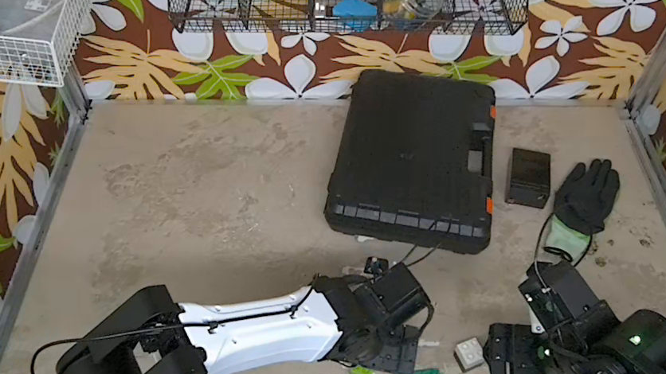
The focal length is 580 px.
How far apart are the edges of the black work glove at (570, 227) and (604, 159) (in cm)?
16.8
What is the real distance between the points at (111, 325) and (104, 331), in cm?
0.7
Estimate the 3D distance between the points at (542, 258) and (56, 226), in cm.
86.1
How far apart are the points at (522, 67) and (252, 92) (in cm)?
56.8
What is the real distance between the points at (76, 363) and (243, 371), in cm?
14.2
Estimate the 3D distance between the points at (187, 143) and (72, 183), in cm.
22.8
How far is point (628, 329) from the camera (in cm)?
56.8
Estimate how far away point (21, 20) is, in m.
0.842
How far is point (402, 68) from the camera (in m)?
1.196
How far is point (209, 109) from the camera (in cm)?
123.9
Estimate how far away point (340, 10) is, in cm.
96.6
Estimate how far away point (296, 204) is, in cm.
106.8
